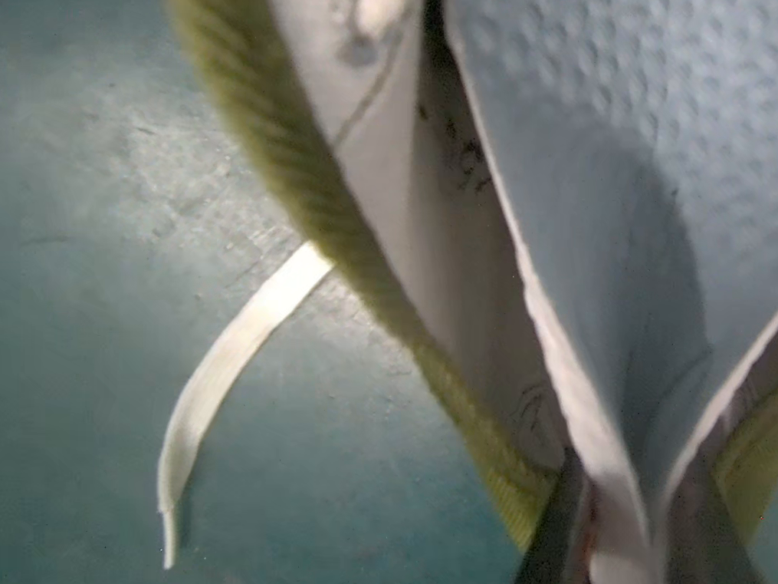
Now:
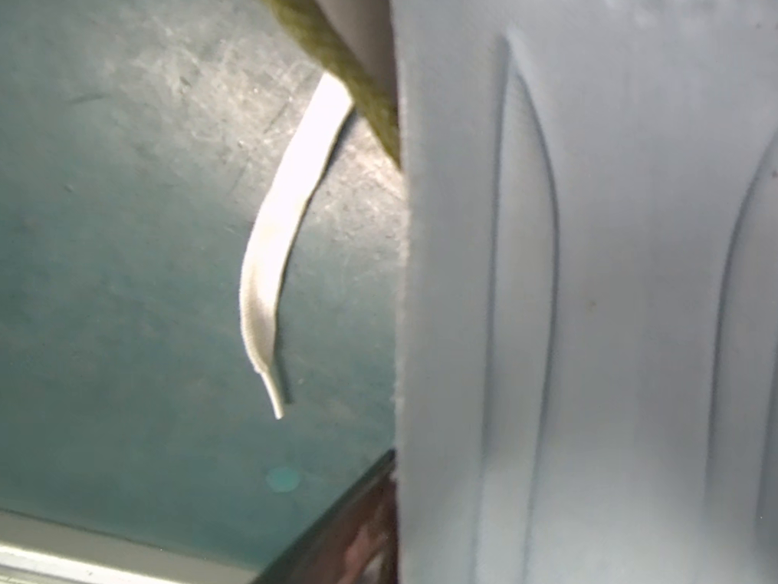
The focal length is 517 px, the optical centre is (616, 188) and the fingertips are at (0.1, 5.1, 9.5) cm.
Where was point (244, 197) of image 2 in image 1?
[188, 348]
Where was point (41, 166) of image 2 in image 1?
out of view
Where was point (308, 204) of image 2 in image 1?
[253, 359]
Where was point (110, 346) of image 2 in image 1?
out of view
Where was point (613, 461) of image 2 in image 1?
out of view
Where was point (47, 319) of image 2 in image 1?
out of view
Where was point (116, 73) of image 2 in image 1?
[87, 219]
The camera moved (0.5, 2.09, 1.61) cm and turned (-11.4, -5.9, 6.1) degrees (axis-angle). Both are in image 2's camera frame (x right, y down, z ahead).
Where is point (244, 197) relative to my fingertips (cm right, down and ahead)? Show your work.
Match in image 1: (188, 348)
Lens distortion: small, but non-square pixels can throw off triangulation
Depth by eye ≈ 14.7 cm
Right of the camera = (x - centre x) × depth / focal length = (244 - 616) × 14.7 / 517 = -10.6 cm
Down from the camera = (y - centre y) × depth / focal length = (197 - 188) × 14.7 / 517 = 0.3 cm
Offset = (right, down, depth) - fingertips = (-10.6, 0.3, 14.7) - (0.1, 5.1, 9.5) = (-10.7, -4.8, 5.2) cm
Would closing now pinch that exact spot? no
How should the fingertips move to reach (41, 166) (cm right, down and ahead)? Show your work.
Match in image 1: out of view, so can't triangulate
Depth by eye ≈ 14.0 cm
Right of the camera = (x - centre x) × depth / focal length = (41 - 616) × 14.0 / 517 = -15.6 cm
Down from the camera = (y - centre y) × depth / focal length = (166 - 188) × 14.0 / 517 = -0.6 cm
Offset = (right, down, depth) - fingertips = (-15.6, -0.6, 14.0) - (0.1, 5.1, 9.5) = (-15.7, -5.7, 4.5) cm
Would closing now pinch that exact spot? no
